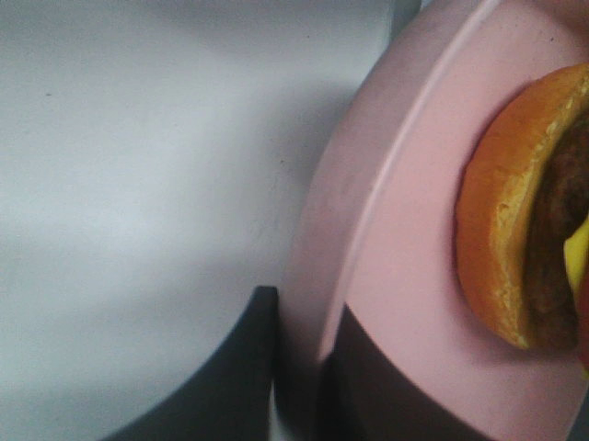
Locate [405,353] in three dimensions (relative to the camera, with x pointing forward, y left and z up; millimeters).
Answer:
(140, -34, -46)

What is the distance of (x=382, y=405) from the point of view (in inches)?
2.75

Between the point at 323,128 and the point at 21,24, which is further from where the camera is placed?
the point at 323,128

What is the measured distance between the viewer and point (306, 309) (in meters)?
0.086

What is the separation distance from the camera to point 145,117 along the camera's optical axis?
0.182 metres

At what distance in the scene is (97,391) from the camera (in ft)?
0.602

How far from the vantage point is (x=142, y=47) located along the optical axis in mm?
178

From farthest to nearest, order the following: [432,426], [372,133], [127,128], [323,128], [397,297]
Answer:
[323,128]
[127,128]
[397,297]
[372,133]
[432,426]

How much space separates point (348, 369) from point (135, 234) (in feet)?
0.422

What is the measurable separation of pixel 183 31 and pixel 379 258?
0.125 metres

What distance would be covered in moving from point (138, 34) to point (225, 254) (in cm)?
9.9

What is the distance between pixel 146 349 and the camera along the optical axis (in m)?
0.194

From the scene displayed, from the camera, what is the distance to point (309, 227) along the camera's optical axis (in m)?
0.091

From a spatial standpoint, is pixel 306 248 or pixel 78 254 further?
pixel 78 254

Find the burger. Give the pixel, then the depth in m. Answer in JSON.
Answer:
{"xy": [515, 231], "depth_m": 0.130}

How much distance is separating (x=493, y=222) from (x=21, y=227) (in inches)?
6.06

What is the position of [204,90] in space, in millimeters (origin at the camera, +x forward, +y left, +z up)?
(196, 38, 48)

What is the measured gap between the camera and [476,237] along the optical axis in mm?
136
